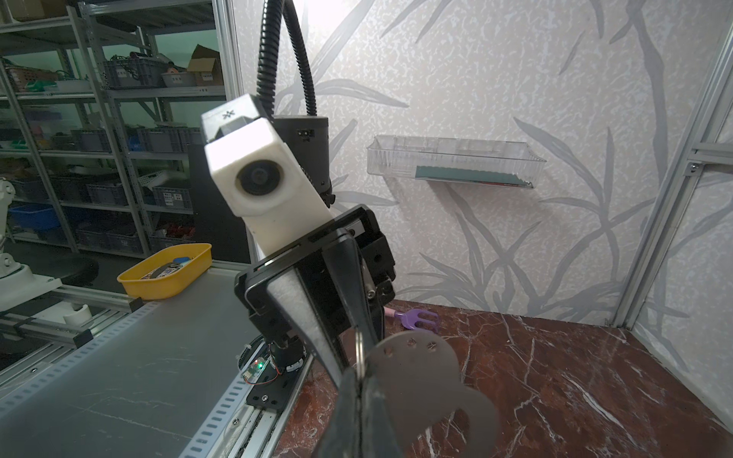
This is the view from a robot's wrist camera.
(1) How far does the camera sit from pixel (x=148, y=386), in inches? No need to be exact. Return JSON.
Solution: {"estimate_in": 19}
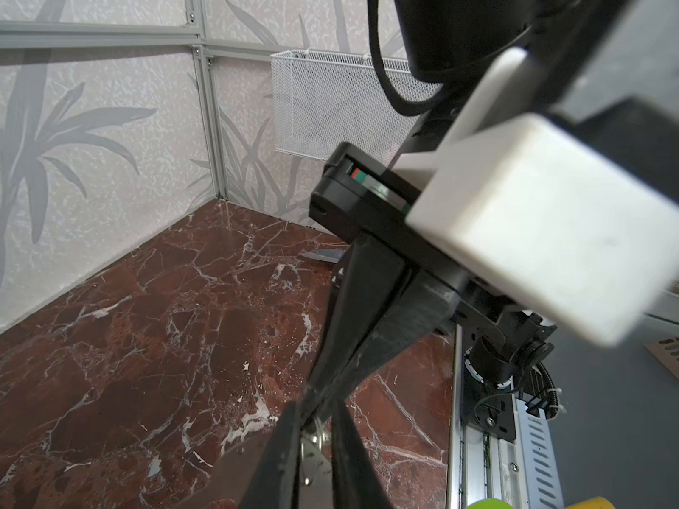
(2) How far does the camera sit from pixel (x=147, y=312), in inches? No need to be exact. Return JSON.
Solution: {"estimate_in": 20}
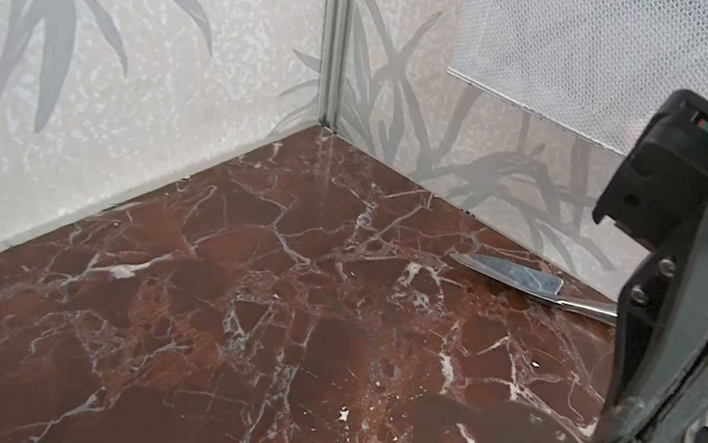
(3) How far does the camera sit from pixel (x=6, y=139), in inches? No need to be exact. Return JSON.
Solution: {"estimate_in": 23}
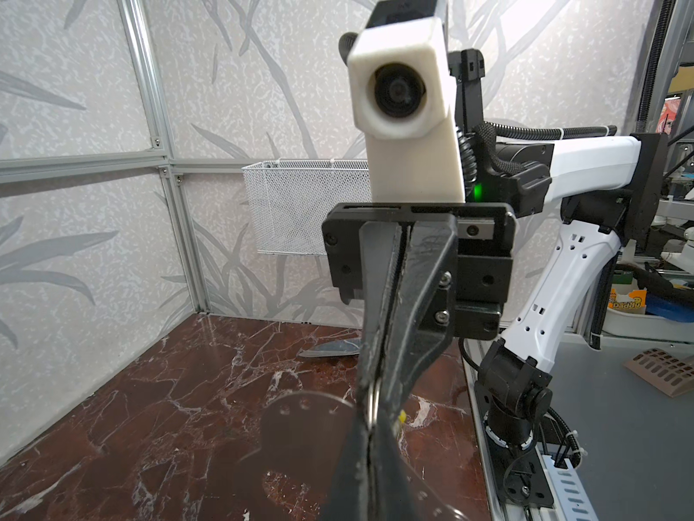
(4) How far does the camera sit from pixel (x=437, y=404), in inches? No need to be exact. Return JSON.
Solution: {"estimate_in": 20}
